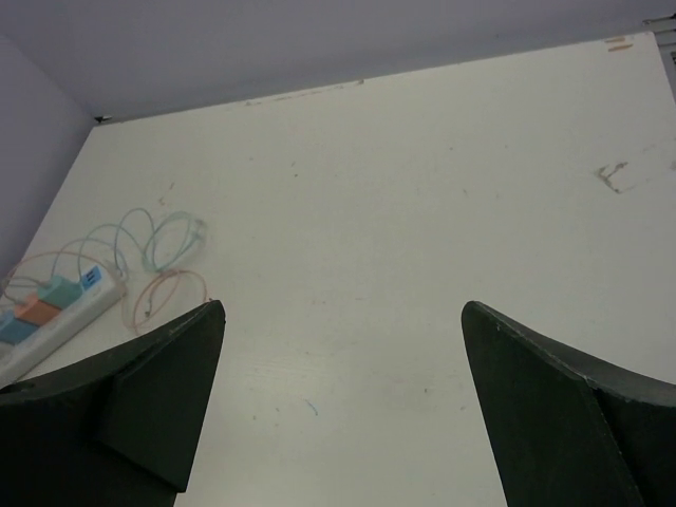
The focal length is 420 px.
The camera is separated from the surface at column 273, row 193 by 67.5 cm.
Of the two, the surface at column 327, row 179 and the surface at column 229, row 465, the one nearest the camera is the surface at column 229, row 465.
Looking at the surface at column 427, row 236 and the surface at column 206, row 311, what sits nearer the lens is the surface at column 206, row 311.
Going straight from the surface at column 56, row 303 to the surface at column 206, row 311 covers 64.9 cm.
